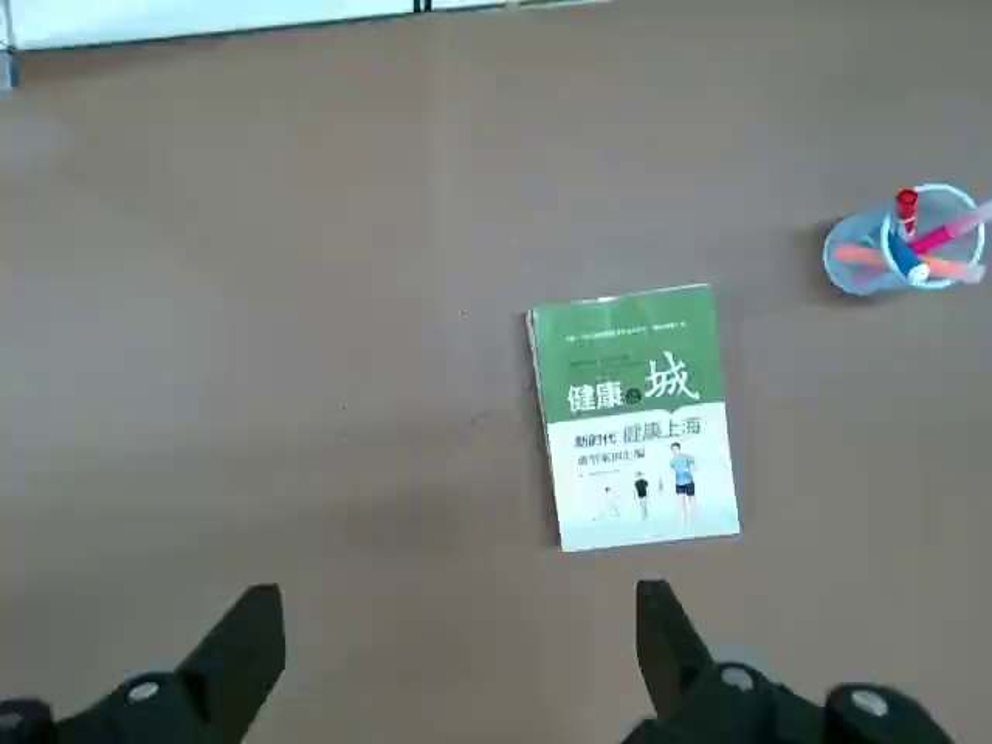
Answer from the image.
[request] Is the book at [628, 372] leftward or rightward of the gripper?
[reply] Right.
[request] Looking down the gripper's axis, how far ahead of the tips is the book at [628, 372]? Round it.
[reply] About 42 cm.
